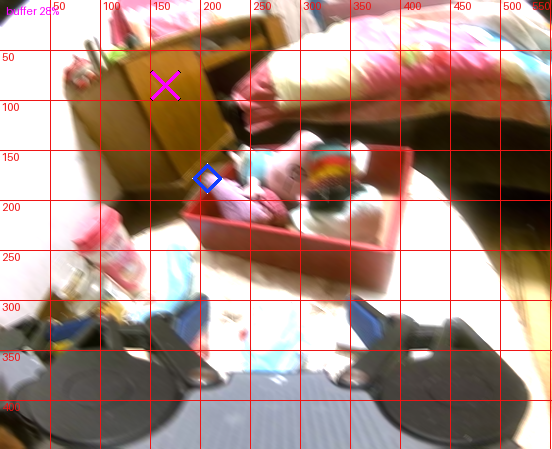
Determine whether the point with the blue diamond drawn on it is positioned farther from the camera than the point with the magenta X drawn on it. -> no
